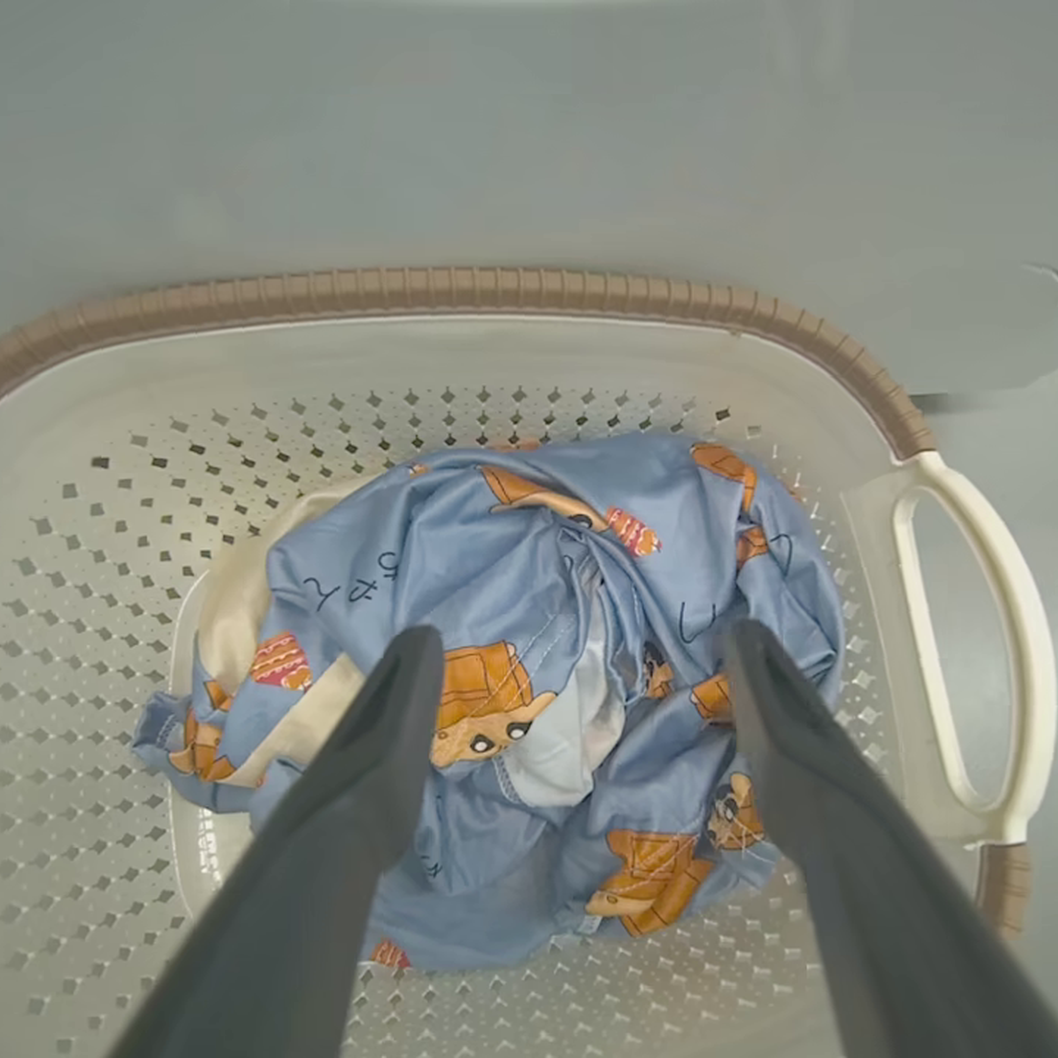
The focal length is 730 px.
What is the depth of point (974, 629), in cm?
35.7
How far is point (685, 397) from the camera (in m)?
0.26
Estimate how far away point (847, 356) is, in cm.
21.7
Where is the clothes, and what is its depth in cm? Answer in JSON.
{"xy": [526, 544], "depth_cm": 24.1}
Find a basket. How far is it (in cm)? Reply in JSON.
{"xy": [396, 288], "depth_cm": 20.2}
